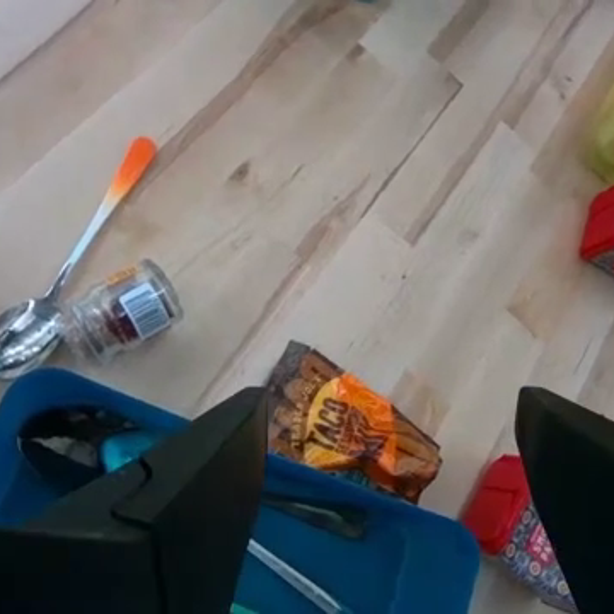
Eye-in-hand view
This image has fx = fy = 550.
Please say whether the orange-handled metal spoon at (23, 338) lies to the right of the robot's hand. (Y/N)

N

Determine if the end effector, advanced 11 cm along its pointing direction, would still be short of the orange-handled metal spoon at (23, 338). (Y/N)

Y

